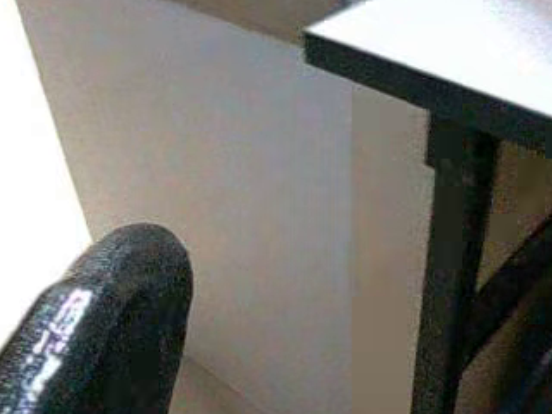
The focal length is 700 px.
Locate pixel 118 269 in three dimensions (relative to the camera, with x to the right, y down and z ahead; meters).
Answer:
(-0.018, 0.007, 0.083)

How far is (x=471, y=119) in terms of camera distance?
0.29 m

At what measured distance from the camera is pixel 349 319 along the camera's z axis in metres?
0.72

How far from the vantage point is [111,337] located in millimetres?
73

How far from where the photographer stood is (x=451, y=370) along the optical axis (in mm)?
466

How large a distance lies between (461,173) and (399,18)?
0.08m

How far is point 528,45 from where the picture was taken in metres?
0.31

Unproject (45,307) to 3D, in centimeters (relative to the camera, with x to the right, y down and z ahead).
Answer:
(-2.4, 1.0, 7.6)

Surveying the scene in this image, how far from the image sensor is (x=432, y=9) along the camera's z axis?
347 mm

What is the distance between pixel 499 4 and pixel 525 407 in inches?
28.82

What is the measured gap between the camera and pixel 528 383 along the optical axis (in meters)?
0.94

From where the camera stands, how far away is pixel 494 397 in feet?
2.86

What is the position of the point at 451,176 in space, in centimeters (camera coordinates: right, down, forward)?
(9.1, -1.6, 35.8)

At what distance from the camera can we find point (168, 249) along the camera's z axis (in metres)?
0.10

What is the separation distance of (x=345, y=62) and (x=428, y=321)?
205mm
